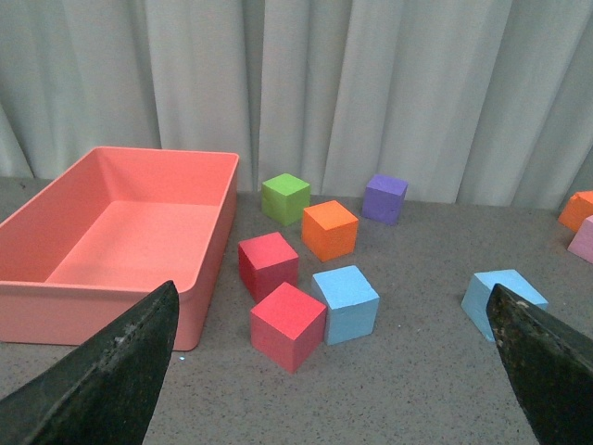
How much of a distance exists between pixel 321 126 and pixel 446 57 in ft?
0.757

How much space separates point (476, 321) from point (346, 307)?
7.31 inches

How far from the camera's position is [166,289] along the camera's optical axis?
0.305ft

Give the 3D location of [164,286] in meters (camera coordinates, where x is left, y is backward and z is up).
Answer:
(0.034, -0.095, -0.015)

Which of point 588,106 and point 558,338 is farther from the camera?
point 588,106

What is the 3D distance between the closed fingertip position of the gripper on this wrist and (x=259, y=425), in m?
0.302

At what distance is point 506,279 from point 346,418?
0.873 ft

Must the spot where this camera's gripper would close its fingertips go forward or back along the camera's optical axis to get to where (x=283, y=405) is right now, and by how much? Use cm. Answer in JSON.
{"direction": "forward", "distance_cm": 26.5}

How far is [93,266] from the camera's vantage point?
51.9cm

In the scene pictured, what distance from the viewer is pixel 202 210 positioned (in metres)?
0.654

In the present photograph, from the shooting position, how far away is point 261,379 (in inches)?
15.31

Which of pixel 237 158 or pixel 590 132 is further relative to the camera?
pixel 590 132

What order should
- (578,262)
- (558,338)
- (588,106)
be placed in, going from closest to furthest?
(558,338)
(578,262)
(588,106)

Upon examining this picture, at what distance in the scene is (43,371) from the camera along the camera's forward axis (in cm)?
38.0

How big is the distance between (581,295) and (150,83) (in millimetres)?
762

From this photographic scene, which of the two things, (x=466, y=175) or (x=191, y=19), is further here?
(x=466, y=175)

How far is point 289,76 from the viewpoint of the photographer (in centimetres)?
59.5

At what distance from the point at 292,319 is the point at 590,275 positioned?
1.619 feet

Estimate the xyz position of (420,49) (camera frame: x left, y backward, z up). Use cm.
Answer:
(-20.0, -59.1, 28.7)

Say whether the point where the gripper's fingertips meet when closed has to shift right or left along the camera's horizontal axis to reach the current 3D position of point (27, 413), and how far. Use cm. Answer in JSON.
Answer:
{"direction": "left", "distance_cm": 5.3}

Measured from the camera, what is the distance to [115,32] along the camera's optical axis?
22.89 inches

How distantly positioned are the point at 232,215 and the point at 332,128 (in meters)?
0.244

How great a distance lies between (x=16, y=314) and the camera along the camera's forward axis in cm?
37.1

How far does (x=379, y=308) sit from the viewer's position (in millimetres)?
485

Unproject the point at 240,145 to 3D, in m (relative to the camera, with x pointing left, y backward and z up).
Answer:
(0.102, -0.678, 0.152)

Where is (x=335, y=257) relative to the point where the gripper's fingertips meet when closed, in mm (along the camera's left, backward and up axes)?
(-51, -466, -26)

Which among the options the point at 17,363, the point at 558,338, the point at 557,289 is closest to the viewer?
the point at 558,338
